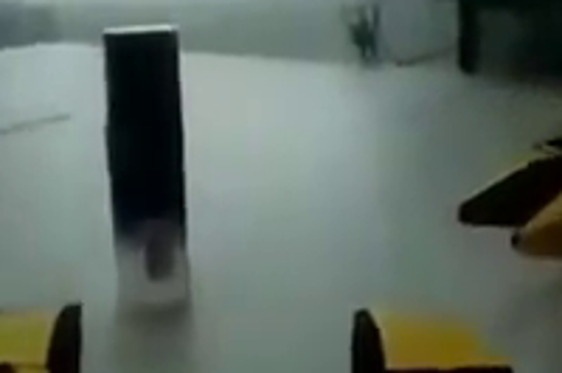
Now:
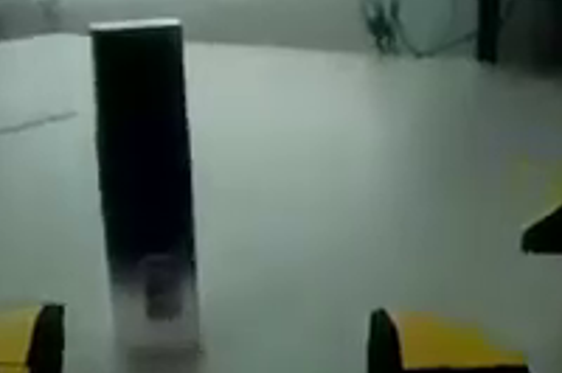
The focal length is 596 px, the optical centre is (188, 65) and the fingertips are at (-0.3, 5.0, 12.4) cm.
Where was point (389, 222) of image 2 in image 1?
[369, 218]
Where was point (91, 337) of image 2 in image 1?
[97, 312]
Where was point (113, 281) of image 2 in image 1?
[117, 254]
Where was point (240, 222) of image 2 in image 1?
[227, 213]
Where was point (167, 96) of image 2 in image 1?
[166, 97]
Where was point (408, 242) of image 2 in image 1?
[387, 235]
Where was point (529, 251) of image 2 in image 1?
[468, 223]
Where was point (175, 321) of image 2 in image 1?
[171, 282]
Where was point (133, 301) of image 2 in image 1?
[134, 263]
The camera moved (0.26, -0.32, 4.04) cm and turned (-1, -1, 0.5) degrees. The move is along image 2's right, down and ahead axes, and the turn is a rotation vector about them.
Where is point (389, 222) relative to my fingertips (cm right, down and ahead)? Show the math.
Same point in image 1: (369, 218)
Lens distortion: too large to triangulate
Estimated depth ≈ 30.8 cm
Right of the camera ≈ 11.1 cm
Down from the camera ≈ 8.7 cm
From the fingertips = (right, down, depth) - fingertips = (11.1, 8.7, 30.8) - (-0.3, 5.0, 12.4) = (11.4, 3.7, 18.4) cm
Between the fingers? no
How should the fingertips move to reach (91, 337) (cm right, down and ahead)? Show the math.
Same point in image 1: (97, 312)
Lens distortion: too large to triangulate
Estimated depth ≈ 21.8 cm
Right of the camera ≈ -3.9 cm
Down from the camera ≈ 10.9 cm
From the fingertips = (right, down, depth) - fingertips = (-3.9, 10.9, 21.8) - (-0.3, 5.0, 12.4) = (-3.6, 5.9, 9.4) cm
Between the fingers? no
